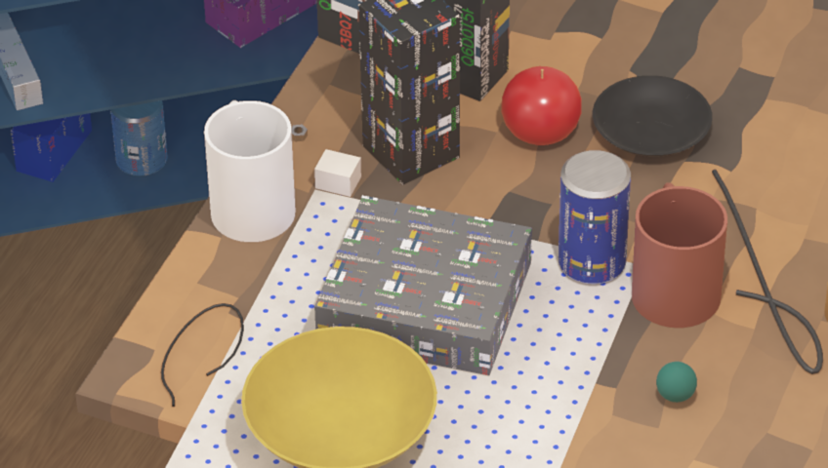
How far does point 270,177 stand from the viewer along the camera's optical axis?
298.3 centimetres

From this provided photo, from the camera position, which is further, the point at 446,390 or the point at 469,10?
the point at 469,10

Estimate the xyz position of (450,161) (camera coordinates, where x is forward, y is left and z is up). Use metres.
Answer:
(3.112, -0.037, 0.073)

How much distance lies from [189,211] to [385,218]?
4.721 feet

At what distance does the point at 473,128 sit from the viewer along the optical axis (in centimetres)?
315.0

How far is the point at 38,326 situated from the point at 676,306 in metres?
1.52

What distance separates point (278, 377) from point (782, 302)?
491mm

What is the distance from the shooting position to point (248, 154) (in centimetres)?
306.1

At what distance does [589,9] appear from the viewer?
328.4 centimetres

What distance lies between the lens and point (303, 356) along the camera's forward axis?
9.448 ft

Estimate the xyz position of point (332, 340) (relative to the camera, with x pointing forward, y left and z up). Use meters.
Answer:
(2.884, 0.076, -0.100)

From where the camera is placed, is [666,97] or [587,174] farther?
[666,97]

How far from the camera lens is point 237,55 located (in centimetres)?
432.2

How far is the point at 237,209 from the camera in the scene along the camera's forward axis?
3005 millimetres

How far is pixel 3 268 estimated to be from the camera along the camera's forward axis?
4.31 meters

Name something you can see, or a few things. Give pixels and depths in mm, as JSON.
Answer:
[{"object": "nut", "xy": [299, 130], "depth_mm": 3145}, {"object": "can", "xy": [594, 216], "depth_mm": 2919}]

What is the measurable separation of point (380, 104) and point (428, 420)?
396mm
